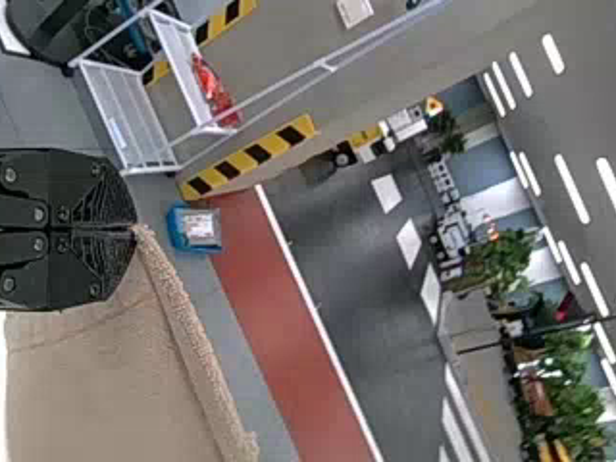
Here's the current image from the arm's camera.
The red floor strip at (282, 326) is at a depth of 2.57 m.
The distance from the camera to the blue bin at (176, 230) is 1.94 m.
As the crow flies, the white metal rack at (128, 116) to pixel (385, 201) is 5.26 m.
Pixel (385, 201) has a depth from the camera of 6.74 m.
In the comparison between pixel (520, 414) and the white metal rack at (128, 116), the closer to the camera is the white metal rack at (128, 116).
